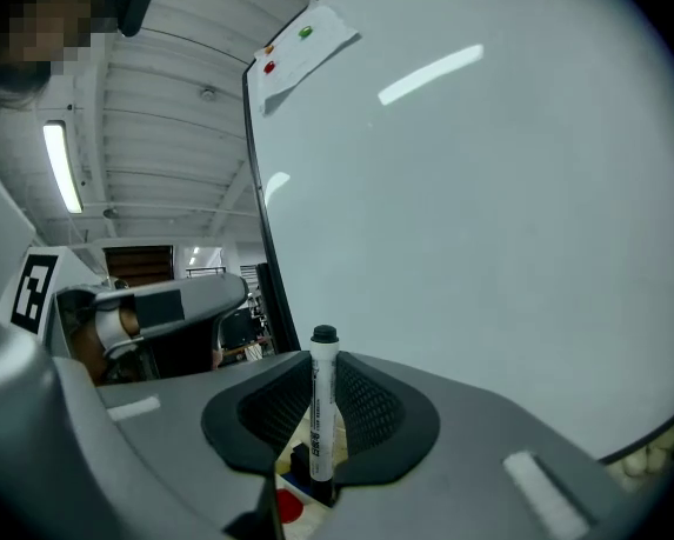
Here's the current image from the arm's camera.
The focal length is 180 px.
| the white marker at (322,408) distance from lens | 9.5cm. |
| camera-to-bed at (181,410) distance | Can't see any bed. |
